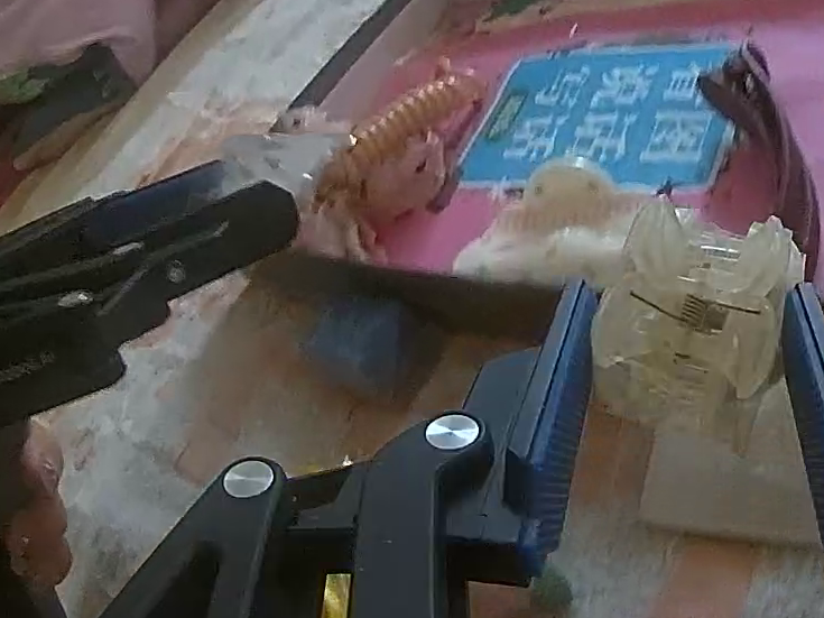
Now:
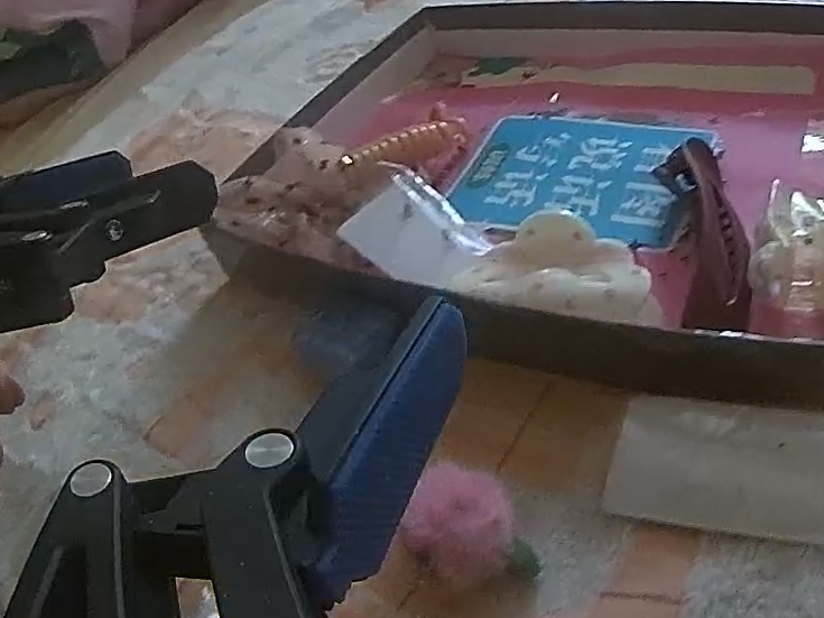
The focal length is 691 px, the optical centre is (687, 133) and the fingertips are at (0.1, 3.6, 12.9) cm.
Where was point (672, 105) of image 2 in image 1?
[702, 20]
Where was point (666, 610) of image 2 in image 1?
out of view
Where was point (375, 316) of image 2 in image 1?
[379, 309]
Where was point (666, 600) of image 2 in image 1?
out of view
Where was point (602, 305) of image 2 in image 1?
[625, 267]
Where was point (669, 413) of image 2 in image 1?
[713, 395]
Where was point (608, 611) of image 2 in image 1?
out of view
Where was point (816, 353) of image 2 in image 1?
out of view
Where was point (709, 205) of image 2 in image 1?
[750, 129]
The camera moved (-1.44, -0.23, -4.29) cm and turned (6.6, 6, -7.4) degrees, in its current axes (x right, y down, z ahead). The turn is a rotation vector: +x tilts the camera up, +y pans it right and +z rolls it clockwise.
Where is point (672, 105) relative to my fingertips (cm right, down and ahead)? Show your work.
Same point in image 1: (702, 20)
Lens distortion: small
Corrected for the turn = (702, 20) rotated by (-6.6, -6, 7.4) degrees = (639, 98)
Parallax in x = 639 − 672 = -33 px
Pixels from centre = 639 − 687 = -48 px
Depth = (focal length × move right − pixels from centre × move ahead) ÷ parallax = (691 × (-1.44) − (-48) × (-4.29)) ÷ (-33) = (-995.04 − 205.92) ÷ (-33) = -1200.96 ÷ (-33) = 36.4 cm
Right of the camera = (x − centre x) × depth ÷ focal length = (672 − 687) × 36.4 ÷ 691 = -0.8 cm
Down from the camera = (y − centre y) × depth ÷ focal length = (105 − 133) × 36.4 ÷ 691 = -1.5 cm
From the fingertips = (right, down, depth) − fingertips = (-0.8, -1.5, 36.4) − (0.1, 3.6, 12.9) = (-0.9, -5.1, 23.5) cm
Would the fingertips close on that exact spot? no
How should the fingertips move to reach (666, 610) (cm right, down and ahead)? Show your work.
Same point in image 1: out of view, so can't triangulate
Depth ≈ 15.0 cm
Right of the camera ≈ -0.5 cm
Down from the camera ≈ 12.6 cm
From the fingertips = (right, down, depth) − fingertips = (-0.5, 12.6, 15.0) − (0.1, 3.6, 12.9) = (-0.6, 9.0, 2.1) cm
Would the fingertips close on that exact spot? no
